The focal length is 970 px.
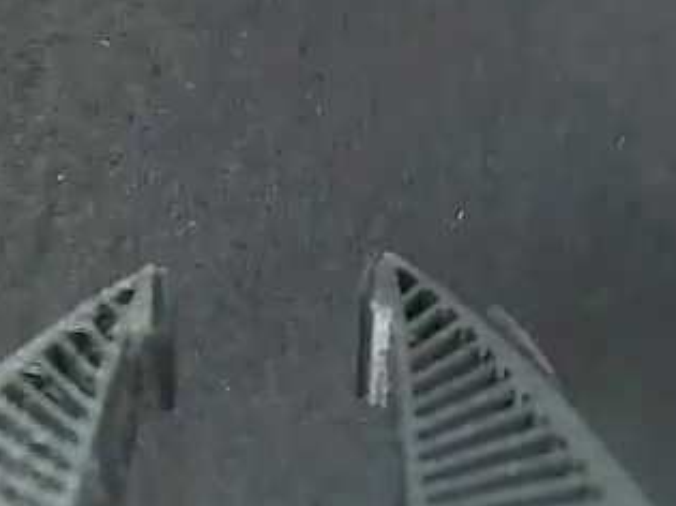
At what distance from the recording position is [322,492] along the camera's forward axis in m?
0.209

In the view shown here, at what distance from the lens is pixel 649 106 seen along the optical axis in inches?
9.03

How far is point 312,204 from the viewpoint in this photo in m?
0.220

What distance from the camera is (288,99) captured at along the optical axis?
0.225 metres

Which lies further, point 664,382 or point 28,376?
point 664,382

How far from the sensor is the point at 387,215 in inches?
8.70

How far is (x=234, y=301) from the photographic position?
0.215 m

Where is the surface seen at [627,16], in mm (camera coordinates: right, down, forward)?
(68, -56, 233)

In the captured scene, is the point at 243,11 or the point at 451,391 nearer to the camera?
the point at 451,391

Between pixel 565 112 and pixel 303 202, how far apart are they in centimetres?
6.4

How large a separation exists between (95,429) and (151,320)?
20mm

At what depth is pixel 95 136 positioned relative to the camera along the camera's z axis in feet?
0.725

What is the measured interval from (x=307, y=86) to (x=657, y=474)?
0.367 ft

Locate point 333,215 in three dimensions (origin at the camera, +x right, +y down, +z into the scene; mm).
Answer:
(-1, -8, 220)

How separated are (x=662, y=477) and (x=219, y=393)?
3.67 inches

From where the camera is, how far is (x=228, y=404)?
21.1 centimetres

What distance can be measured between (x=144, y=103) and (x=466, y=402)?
5.53 inches

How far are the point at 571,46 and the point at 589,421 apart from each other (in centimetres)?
8.5

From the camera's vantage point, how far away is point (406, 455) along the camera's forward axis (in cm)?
9.9

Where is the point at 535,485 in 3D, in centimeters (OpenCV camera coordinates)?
(1.8, 2.2, 9.6)

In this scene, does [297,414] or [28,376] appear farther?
[297,414]
